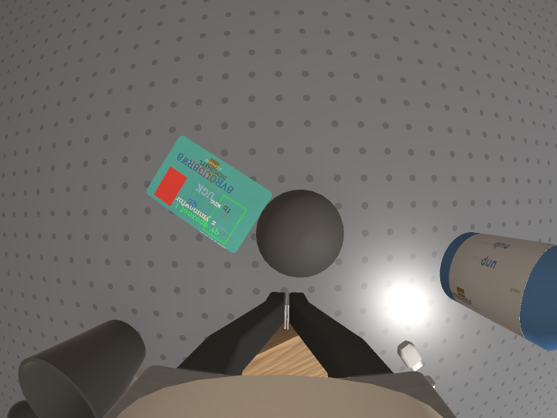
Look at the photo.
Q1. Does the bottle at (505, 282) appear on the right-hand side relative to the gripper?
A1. Yep

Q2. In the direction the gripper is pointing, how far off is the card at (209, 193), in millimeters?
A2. 45 mm in the pointing direction.

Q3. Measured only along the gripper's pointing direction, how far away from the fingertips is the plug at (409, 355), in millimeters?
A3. About 42 mm along the axis.

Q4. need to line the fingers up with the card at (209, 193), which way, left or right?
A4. Should be left.

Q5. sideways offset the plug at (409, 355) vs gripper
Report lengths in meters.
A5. About 0.104 m to the right, I think.

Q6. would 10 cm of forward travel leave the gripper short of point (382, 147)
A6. Nope

